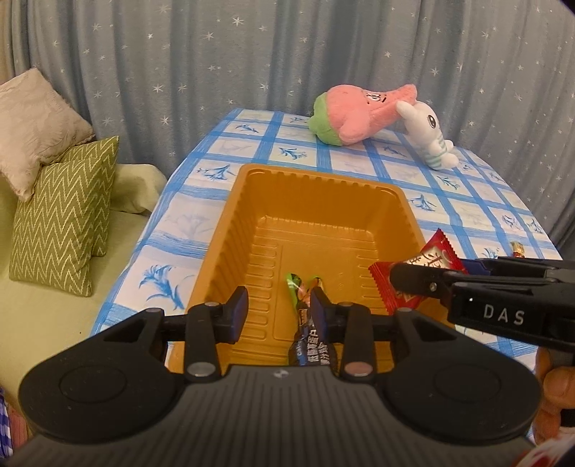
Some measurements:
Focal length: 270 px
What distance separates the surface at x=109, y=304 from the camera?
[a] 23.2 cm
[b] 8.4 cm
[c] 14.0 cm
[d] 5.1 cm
[a] 23.2 cm
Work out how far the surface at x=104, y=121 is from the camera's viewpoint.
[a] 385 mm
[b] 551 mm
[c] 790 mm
[c] 790 mm
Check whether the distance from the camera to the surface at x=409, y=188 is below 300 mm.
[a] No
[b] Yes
[a] No
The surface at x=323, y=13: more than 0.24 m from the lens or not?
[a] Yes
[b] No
[a] Yes
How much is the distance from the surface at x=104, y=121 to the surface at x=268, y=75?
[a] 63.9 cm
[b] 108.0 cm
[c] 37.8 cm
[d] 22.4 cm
[a] 63.9 cm
